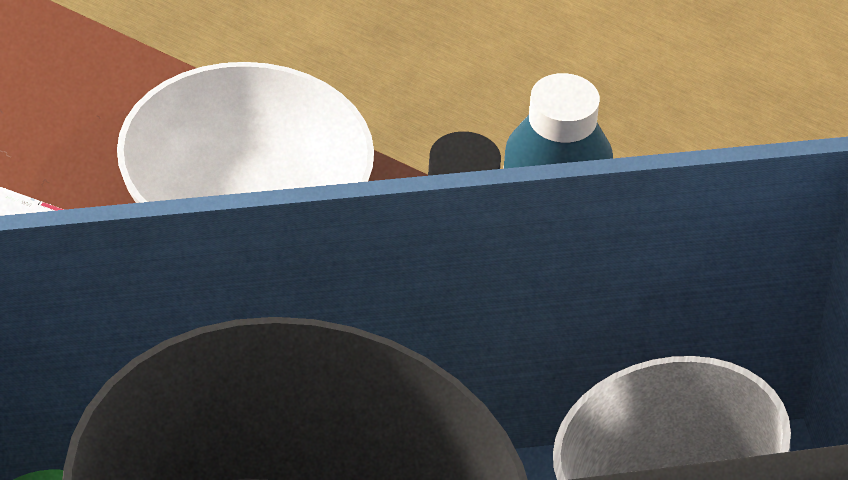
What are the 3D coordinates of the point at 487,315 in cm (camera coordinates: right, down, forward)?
(2.7, 3.2, 155.8)

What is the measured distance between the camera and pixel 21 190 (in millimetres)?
1723

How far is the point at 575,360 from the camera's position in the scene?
5.214 feet

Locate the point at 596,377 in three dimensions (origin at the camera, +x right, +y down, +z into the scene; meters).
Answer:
(0.074, 0.059, 1.600)

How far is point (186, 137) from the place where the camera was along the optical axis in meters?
1.737

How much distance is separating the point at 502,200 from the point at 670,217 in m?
0.075

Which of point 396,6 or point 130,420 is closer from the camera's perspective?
point 130,420

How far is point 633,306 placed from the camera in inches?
61.84

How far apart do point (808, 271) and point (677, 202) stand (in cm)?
8.0

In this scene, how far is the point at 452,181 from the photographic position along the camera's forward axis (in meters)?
1.501

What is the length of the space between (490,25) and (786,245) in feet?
4.029

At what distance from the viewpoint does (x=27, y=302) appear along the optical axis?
4.929 ft

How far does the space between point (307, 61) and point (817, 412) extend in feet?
3.814

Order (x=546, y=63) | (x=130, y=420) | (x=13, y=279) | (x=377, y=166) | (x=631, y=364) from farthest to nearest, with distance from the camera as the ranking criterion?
(x=546, y=63) > (x=377, y=166) > (x=631, y=364) > (x=13, y=279) > (x=130, y=420)

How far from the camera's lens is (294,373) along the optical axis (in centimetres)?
140.3

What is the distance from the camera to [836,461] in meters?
1.352

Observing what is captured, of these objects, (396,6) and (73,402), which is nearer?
(73,402)
